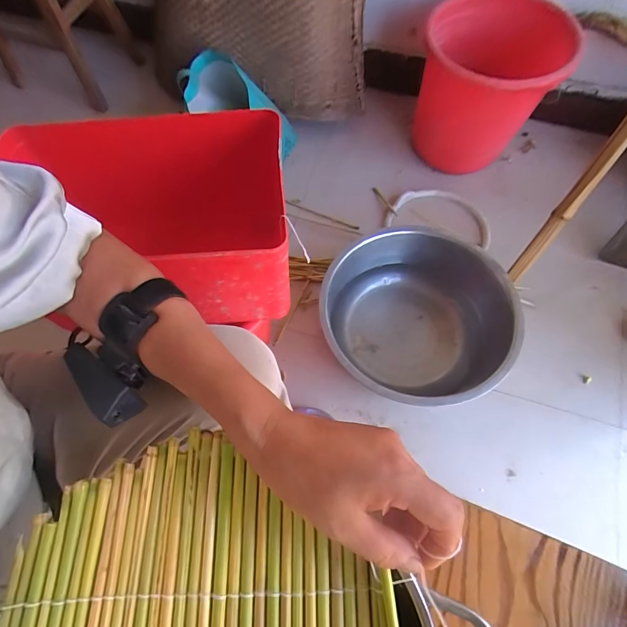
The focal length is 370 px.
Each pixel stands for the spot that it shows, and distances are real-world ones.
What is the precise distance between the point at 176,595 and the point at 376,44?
4.455ft

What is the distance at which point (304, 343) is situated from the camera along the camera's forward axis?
0.850 m

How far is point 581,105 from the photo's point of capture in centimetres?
116.9

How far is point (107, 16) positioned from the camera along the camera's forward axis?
1182mm

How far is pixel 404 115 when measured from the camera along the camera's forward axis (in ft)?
3.817

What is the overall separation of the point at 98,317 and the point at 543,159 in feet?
4.106

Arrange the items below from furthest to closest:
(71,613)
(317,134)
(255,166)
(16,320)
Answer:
1. (317,134)
2. (255,166)
3. (16,320)
4. (71,613)

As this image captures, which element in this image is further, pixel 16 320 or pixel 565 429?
pixel 565 429

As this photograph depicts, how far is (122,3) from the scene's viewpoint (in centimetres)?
118.6

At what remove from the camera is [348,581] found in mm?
225

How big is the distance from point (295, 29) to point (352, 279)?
63.8 cm

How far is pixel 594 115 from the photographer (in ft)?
3.859

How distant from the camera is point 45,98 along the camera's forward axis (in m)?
1.215

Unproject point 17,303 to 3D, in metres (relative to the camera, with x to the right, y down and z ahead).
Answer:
(-0.207, -0.006, 0.244)

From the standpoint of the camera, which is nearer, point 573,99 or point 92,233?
point 92,233

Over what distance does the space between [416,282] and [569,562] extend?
0.632m

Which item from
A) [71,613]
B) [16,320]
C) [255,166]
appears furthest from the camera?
[255,166]

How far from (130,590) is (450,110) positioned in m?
1.001

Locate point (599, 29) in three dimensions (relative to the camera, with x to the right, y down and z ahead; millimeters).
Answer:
(713, -706, 1041)

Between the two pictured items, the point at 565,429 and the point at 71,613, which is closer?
the point at 71,613

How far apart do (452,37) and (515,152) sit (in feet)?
1.143

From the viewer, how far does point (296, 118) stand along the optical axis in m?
1.101

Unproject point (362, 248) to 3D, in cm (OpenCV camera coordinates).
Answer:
(10.6, -14.1, 84.3)
